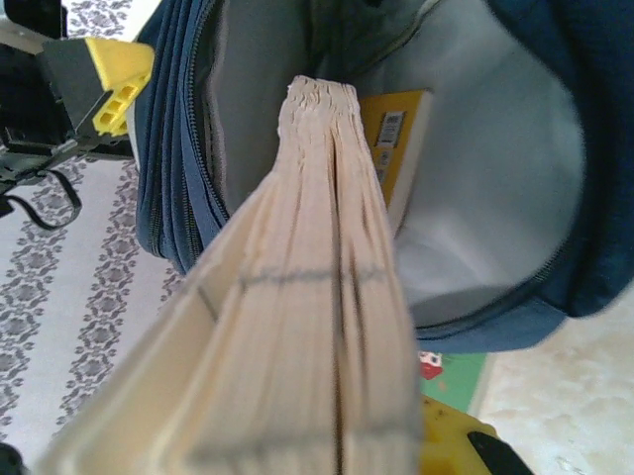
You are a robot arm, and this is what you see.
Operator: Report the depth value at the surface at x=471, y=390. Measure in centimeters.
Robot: 30.0 centimeters.
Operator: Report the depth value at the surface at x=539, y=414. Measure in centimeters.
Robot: 26.9 centimeters.
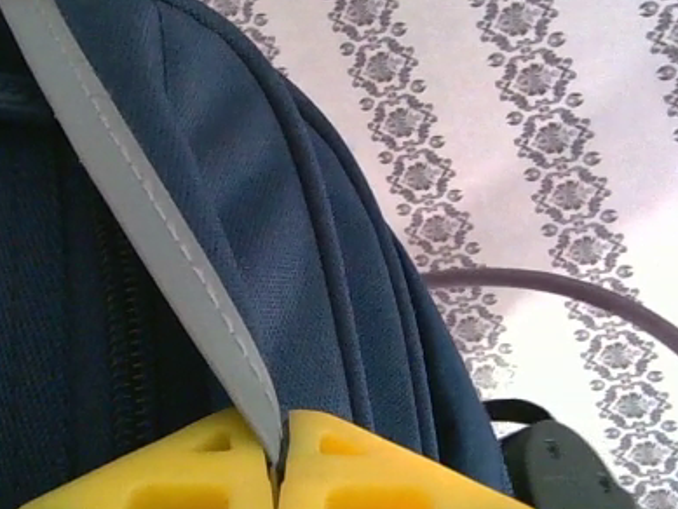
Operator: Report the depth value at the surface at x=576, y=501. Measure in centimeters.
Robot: 23.7 centimeters.
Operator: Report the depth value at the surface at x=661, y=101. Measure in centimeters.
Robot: 64.0 centimeters.
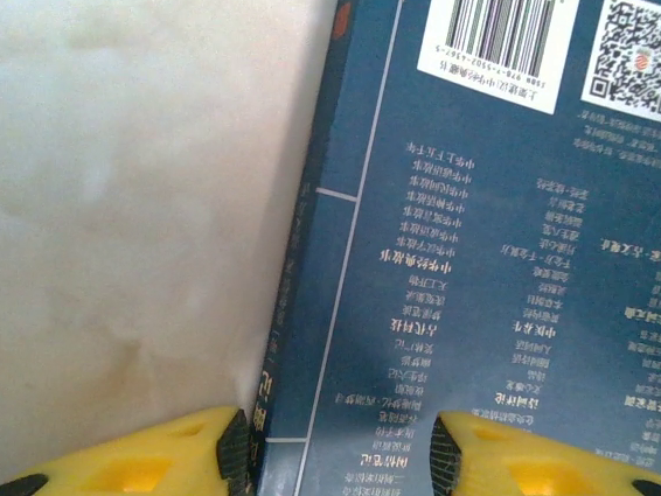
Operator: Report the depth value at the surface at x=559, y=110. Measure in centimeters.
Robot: 9.5 centimeters.
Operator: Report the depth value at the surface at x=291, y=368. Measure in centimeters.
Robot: 8.4 centimeters.
